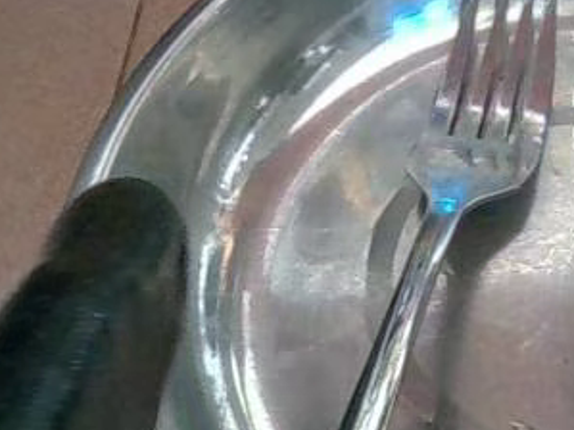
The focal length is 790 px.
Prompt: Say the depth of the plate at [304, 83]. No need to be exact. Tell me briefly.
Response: The camera is separated from the plate at [304, 83] by 17 cm.

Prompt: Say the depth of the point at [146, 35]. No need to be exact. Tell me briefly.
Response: The camera is separated from the point at [146, 35] by 21 cm.

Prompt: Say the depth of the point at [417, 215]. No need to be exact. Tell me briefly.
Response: The camera is separated from the point at [417, 215] by 14 cm.

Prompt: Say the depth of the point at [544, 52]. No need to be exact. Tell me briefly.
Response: The camera is separated from the point at [544, 52] by 15 cm.

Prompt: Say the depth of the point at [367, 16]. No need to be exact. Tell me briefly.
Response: The camera is separated from the point at [367, 16] by 17 cm.

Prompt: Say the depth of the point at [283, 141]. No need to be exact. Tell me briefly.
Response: The camera is separated from the point at [283, 141] by 16 cm.

